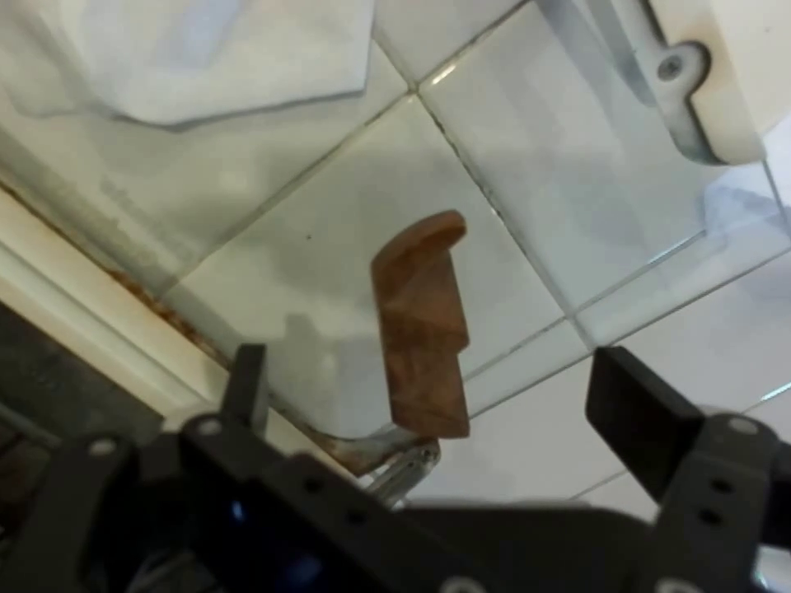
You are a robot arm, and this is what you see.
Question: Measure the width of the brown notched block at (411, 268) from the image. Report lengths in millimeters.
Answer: About 25mm, judging by the image.

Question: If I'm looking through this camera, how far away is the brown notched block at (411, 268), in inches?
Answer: I'd estimate 6.2in.

